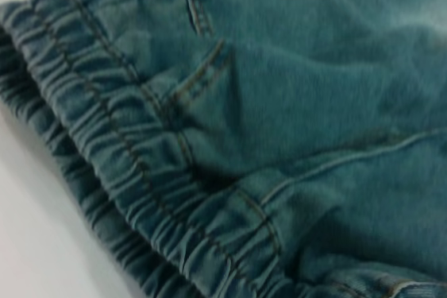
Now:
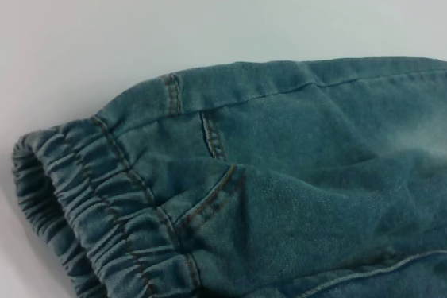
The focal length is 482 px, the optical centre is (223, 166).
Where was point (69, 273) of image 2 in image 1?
[53, 153]
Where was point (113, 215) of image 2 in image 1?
[93, 92]
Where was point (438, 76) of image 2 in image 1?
out of view
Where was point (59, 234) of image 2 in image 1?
[38, 112]
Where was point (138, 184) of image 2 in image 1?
[119, 61]
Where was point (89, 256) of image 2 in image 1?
[71, 134]
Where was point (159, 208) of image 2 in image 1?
[143, 85]
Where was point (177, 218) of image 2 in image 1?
[163, 95]
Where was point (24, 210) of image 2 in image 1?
[0, 93]
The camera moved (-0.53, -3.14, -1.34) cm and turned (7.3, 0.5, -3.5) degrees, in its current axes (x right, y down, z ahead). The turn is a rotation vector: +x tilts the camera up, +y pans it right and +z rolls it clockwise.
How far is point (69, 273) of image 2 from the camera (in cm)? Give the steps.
Match in image 1: (53, 153)
Lens distortion: small
Corrected for the turn = (53, 153) rotated by (-7.3, -0.5, 3.5) degrees = (47, 204)
Disparity in y = 204 - 273 = -69 px
Pixels from centre = 204 - 166 = 38 px
Depth = (focal length * move down - pixels from centre * move ahead) / disparity = (482 * (-3.14) - 38 * (-1.34)) / (-69) = (-1513.48 - (-50.92)) / (-69) = -1462.56 / (-69) = 21.2 cm
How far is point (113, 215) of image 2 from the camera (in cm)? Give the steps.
Match in image 1: (93, 92)
Lens distortion: small
Corrected for the turn = (93, 92) rotated by (-7.3, -0.5, 3.5) degrees = (93, 146)
Disparity in y = 146 - 215 = -69 px
Pixels from centre = 146 - 166 = -20 px
Depth = (focal length * move down - pixels from centre * move ahead) / disparity = (482 * (-3.14) - (-20) * (-1.34)) / (-69) = (-1513.48 - 26.8) / (-69) = -1540.28 / (-69) = 22.3 cm
